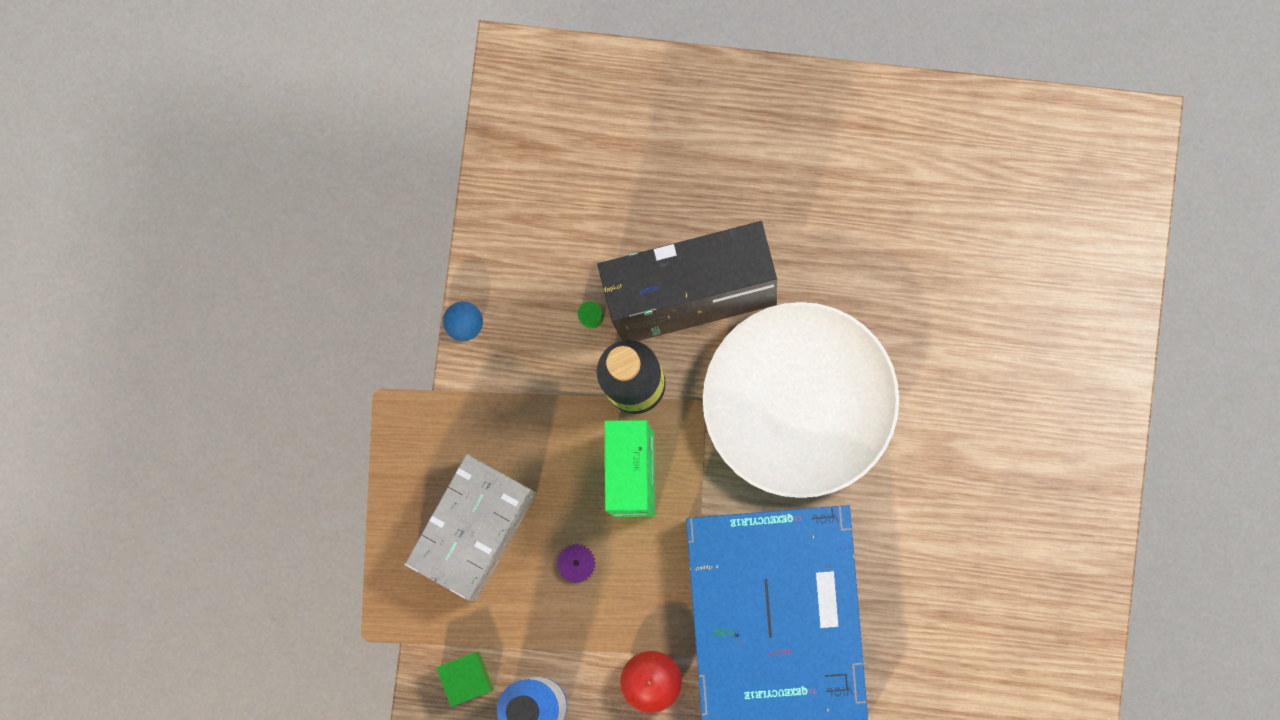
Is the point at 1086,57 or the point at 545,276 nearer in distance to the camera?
the point at 545,276

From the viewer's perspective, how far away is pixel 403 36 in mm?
3738

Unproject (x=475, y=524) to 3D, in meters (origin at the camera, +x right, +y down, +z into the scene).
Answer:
(-0.158, 0.158, 2.660)

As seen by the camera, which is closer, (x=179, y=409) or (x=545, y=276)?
(x=545, y=276)

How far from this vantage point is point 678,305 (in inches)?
99.98

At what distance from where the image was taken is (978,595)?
2.71 metres

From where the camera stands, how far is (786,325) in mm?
2717

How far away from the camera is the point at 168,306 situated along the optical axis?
3.72 m

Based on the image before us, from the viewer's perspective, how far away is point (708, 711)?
264.7 cm

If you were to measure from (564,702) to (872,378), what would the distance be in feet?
1.43

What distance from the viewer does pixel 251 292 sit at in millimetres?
3715

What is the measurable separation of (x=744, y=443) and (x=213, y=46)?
1.34m

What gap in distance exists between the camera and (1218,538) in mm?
3624

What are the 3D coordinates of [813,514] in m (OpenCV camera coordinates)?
(0.167, 0.149, 2.660)

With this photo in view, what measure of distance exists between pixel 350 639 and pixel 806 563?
1.16m

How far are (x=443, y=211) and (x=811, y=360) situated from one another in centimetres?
109.1
